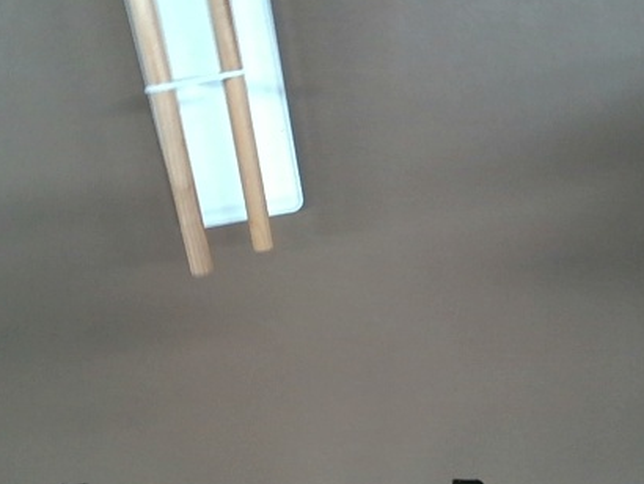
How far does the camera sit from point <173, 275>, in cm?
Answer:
52.9 centimeters
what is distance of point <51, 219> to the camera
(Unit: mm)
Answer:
508 millimeters
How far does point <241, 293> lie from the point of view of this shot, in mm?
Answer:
537 millimeters
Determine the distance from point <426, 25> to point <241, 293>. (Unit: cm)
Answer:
27.0 centimeters
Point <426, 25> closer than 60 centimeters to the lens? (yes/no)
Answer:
Yes
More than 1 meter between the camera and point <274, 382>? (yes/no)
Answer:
No
